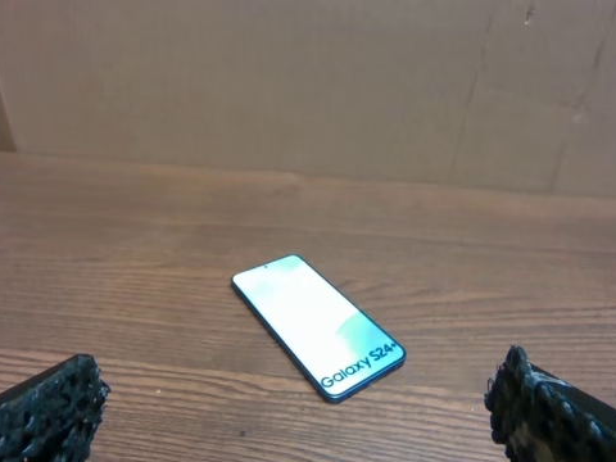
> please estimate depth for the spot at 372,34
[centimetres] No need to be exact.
53 centimetres
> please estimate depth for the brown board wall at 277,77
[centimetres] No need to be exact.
56 centimetres
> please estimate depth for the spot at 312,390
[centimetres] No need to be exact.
29 centimetres
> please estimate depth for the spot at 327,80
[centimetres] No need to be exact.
56 centimetres
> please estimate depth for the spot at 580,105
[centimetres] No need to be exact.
55 centimetres
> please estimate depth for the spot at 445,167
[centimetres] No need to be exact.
61 centimetres
